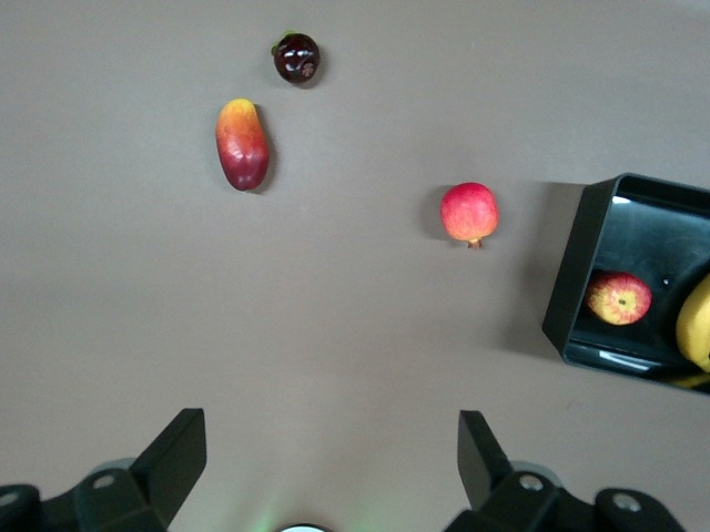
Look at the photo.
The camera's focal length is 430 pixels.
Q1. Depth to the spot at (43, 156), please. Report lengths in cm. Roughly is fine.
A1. The depth is 64 cm.

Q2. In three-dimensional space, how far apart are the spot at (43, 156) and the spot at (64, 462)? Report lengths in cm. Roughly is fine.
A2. About 50 cm, straight-line.

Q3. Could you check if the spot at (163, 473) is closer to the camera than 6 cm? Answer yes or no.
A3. no

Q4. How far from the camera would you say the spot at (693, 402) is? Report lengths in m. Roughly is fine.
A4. Somewhere near 0.64 m.

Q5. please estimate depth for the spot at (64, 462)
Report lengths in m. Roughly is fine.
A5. I'd say 0.72 m.

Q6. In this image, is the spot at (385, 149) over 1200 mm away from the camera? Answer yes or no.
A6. no

